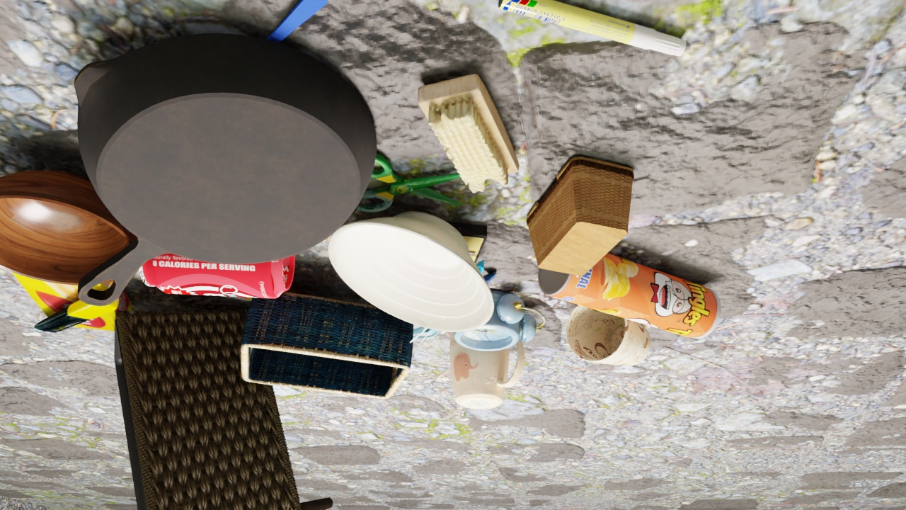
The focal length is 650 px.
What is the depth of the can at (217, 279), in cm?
67.7
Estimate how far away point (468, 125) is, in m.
0.502
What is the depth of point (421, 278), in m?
0.626
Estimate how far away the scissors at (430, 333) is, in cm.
74.3
